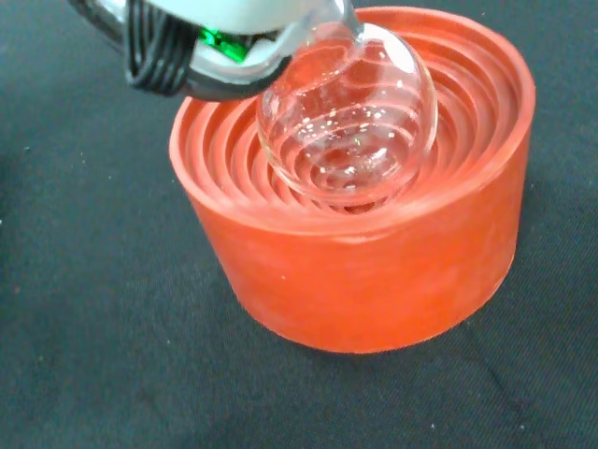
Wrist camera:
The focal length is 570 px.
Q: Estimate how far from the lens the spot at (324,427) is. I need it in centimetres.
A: That's 14 cm.
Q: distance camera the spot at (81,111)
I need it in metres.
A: 0.27 m.
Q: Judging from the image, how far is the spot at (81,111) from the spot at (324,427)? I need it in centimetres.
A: I get 20 cm.
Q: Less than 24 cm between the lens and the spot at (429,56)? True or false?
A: true
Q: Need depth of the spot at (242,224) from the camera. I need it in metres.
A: About 0.13 m.
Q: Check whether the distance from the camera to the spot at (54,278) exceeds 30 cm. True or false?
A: false
